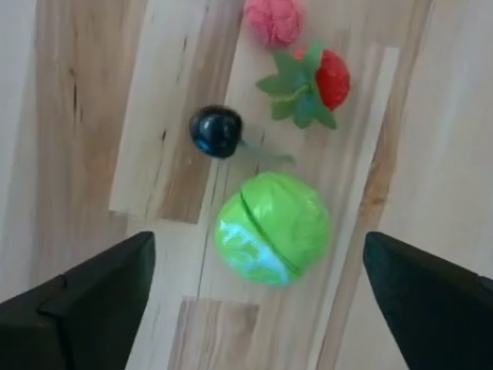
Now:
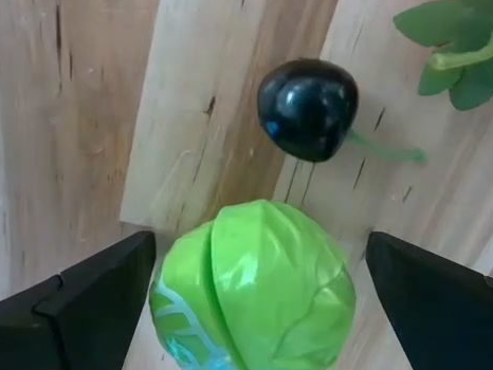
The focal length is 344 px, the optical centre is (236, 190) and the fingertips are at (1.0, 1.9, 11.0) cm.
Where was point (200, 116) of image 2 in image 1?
[157, 142]
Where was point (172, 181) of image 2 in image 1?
[142, 182]
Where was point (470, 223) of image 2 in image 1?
[331, 200]
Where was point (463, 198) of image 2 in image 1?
[324, 183]
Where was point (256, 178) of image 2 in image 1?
[194, 176]
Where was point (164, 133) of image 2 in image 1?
[136, 153]
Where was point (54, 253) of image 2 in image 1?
[64, 234]
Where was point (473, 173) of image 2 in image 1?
[325, 167]
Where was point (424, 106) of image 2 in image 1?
[286, 127]
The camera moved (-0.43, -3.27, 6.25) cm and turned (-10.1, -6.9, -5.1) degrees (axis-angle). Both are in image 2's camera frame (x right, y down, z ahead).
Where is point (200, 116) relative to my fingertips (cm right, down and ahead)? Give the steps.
Match in image 1: (157, 142)
Lens distortion: small
Corrected for the turn = (157, 142) rotated by (10.1, 6.9, 5.1) degrees = (205, 74)
Parallax in y = 74 − 116 = -42 px
Pixels from centre = 74 − 190 = -116 px
Depth = (focal length × move down − pixels from centre × move ahead) / parallax = (344 × (-3.27) − (-116) × 6.25) / (-42) = (-1124.88 − (-725)) / (-42) = -399.88 / (-42) = 9.5 cm
Right of the camera = (x − centre x) × depth / focal length = (200 − 236) × 9.5 / 344 = -1.0 cm
Down from the camera = (y − centre y) × depth / focal length = (116 − 190) × 9.5 / 344 = -2.0 cm
Offset = (right, down, depth) − fingertips = (-1.0, -2.0, 9.5) − (1.0, 1.9, 11.0) = (-2.0, -3.9, -1.5) cm
Would the fingertips close on that exact spot? no
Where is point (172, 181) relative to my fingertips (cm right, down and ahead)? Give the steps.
Match in image 1: (142, 182)
Lens distortion: small
Corrected for the turn = (142, 182) rotated by (10.1, 6.9, 5.1) degrees = (188, 115)
Parallax in y = 115 − 181 = -66 px
Pixels from centre = 115 − 190 = -75 px
Depth = (focal length × move down − pixels from centre × move ahead) / parallax = (344 × (-3.27) − (-75) × 6.25) / (-66) = (-1124.88 − (-468.75)) / (-66) = -656.13 / (-66) = 9.9 cm
Right of the camera = (x − centre x) × depth / focal length = (172 − 236) × 9.9 / 344 = -1.8 cm
Down from the camera = (y − centre y) × depth / focal length = (181 − 190) × 9.9 / 344 = -0.3 cm
Offset = (right, down, depth) − fingertips = (-1.8, -0.3, 9.9) − (1.0, 1.9, 11.0) = (-2.8, -2.2, -1.1) cm
Would the fingertips close on that exact spot? no
